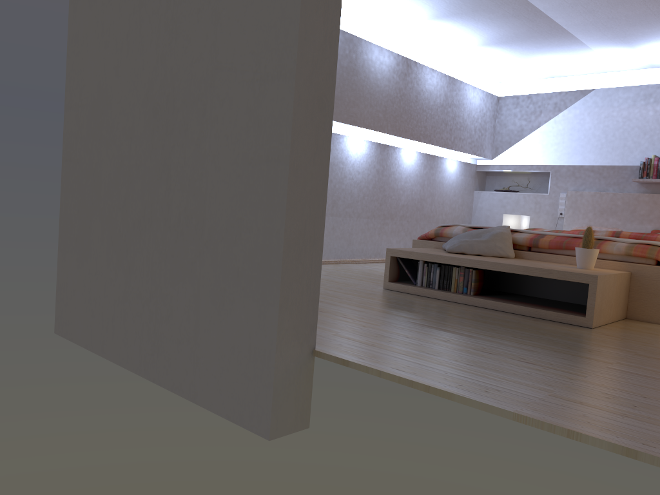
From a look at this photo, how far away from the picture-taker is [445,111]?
6663 mm

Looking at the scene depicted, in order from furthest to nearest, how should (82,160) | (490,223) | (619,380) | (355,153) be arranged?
(490,223), (355,153), (82,160), (619,380)

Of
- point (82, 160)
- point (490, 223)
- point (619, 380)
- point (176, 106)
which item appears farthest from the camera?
point (490, 223)

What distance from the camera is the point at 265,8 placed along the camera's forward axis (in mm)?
2182

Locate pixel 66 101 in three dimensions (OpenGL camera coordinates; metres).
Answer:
(-1.56, 0.87, -3.39)

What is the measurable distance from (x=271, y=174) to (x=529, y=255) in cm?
262

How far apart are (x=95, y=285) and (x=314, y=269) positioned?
1517 mm

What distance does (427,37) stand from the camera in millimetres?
5855

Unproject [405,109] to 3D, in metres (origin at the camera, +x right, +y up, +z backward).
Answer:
(0.81, 1.47, -6.09)

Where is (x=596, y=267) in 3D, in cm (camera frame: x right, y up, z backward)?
(179, -14, -384)

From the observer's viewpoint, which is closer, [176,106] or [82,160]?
[176,106]

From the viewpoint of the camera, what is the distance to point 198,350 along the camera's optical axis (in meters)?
2.47

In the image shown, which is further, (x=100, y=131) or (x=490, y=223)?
(x=490, y=223)

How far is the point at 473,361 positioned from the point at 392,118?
13.4ft

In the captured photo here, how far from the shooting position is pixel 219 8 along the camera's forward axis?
2.38 m

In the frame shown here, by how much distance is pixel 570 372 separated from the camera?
7.31 feet

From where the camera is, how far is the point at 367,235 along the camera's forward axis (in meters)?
6.19

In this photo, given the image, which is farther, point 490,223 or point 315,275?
point 490,223

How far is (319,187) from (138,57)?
130 cm

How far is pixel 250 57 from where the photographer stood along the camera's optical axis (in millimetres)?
2242

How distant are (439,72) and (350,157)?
1600mm

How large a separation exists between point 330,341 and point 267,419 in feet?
1.48

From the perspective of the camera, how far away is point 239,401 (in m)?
2.28
